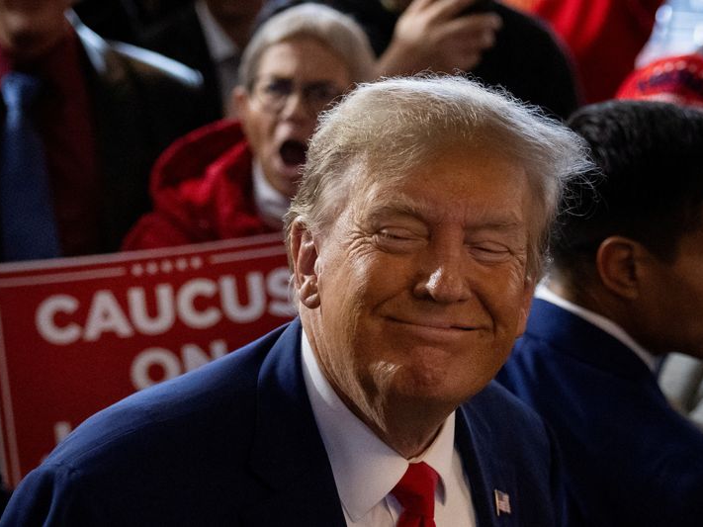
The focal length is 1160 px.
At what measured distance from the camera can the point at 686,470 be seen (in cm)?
197

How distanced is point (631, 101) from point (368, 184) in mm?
947

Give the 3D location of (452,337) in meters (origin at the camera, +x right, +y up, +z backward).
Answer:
(0.13, -0.10, -1.54)

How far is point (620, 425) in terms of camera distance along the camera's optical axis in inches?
80.8

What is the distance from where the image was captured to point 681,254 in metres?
2.20

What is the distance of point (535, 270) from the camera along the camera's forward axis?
1.74 m

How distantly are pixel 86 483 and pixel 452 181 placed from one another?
617mm

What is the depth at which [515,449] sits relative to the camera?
193 cm

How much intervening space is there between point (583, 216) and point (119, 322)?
43.7 inches

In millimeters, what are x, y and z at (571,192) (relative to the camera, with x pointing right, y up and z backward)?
(395, 128, -2087)

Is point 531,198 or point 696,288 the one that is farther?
point 696,288

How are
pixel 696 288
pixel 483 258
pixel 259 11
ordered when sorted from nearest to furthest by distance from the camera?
pixel 483 258 → pixel 696 288 → pixel 259 11

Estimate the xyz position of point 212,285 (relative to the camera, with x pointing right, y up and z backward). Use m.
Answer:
(-0.33, -0.05, -2.78)

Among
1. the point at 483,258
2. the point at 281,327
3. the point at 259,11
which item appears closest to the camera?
the point at 483,258

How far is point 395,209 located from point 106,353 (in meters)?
1.33

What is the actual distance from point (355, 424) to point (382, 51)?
2.08m

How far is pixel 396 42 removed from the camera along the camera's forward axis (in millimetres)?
3301

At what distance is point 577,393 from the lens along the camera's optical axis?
2107mm

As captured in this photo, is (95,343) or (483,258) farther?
(95,343)

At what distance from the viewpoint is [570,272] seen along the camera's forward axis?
2255 mm

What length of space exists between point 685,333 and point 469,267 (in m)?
0.86

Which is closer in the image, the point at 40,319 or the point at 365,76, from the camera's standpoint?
the point at 40,319

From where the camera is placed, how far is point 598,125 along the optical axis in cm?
228
